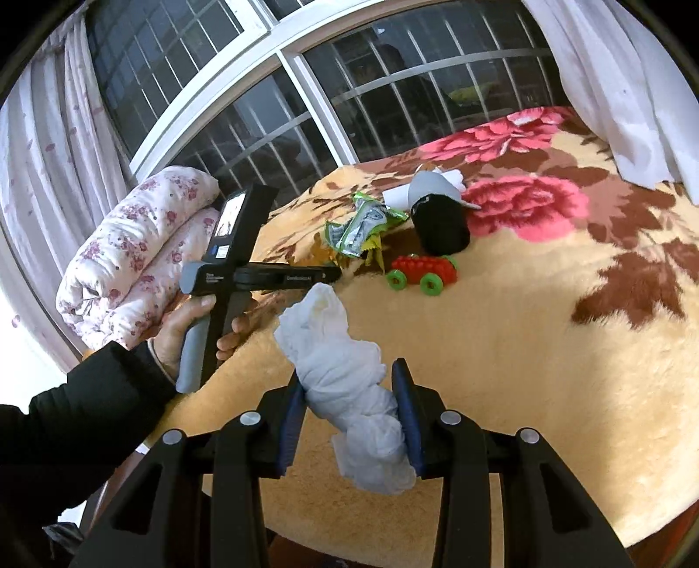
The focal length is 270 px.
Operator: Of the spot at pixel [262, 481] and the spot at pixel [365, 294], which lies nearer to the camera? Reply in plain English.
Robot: Out of the spot at pixel [262, 481] and the spot at pixel [365, 294], closest to the camera is the spot at pixel [262, 481].
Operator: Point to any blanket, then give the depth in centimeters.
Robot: [546, 372], 11 cm
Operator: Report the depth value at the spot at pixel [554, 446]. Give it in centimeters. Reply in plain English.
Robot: Seen from the camera, the spot at pixel [554, 446] lies at a depth of 8 cm.
